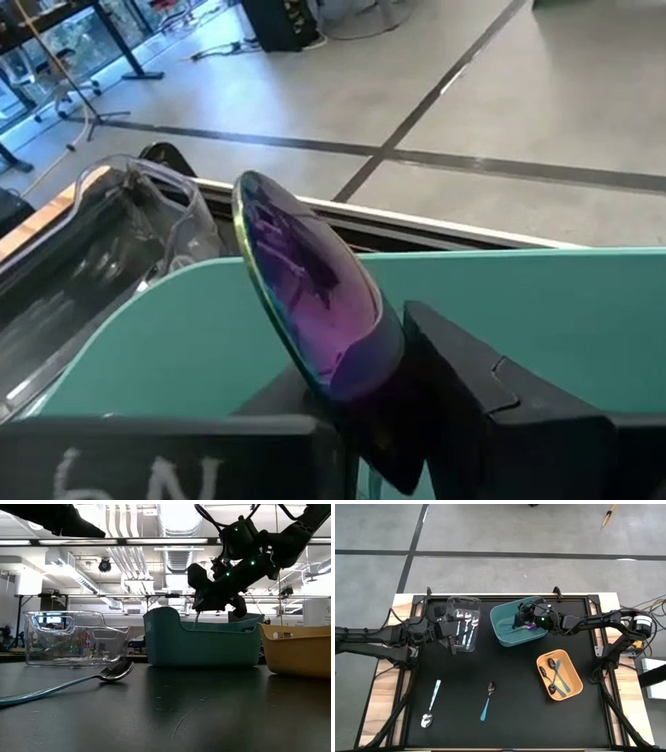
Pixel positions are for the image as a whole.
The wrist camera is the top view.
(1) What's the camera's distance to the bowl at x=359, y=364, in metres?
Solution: 0.072 m
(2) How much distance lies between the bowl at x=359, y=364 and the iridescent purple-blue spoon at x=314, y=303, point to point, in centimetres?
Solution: 1.2 cm
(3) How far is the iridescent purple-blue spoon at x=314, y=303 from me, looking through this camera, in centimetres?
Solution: 7.2 cm
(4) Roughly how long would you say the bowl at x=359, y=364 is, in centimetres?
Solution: 4.4 cm
